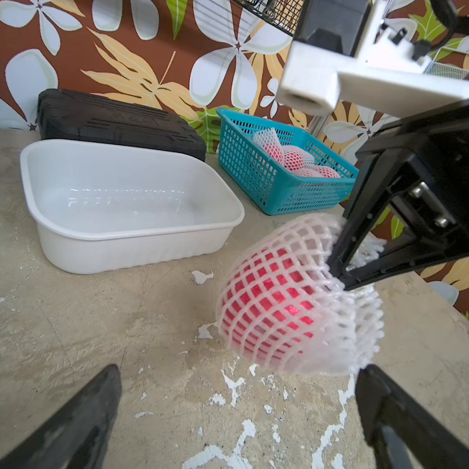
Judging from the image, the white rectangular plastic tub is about 24.7 cm long.
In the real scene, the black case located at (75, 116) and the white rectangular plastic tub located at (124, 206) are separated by 13.3 cm, point to point.
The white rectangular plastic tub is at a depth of 36.9 cm.
